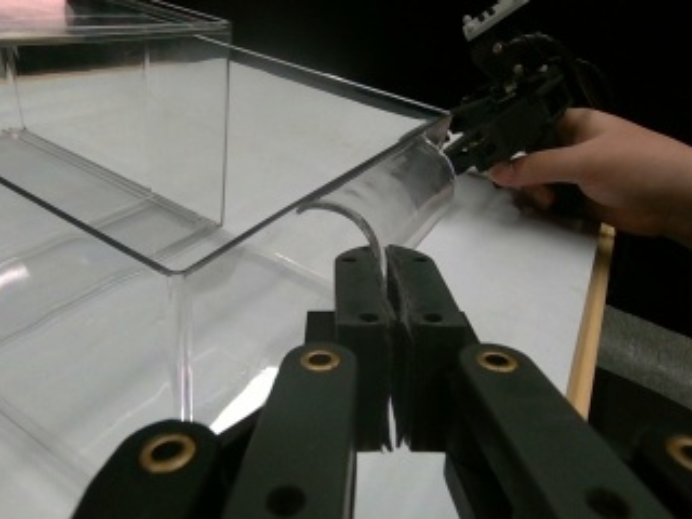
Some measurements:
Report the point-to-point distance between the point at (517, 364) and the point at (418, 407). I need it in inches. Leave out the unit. 0.7
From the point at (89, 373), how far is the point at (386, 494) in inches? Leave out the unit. 4.7
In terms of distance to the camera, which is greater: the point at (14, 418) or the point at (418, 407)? point at (14, 418)
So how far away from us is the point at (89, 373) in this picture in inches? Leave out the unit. 7.0
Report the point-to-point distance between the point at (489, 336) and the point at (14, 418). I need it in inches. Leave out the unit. 8.1
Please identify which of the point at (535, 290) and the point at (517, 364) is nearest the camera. point at (517, 364)
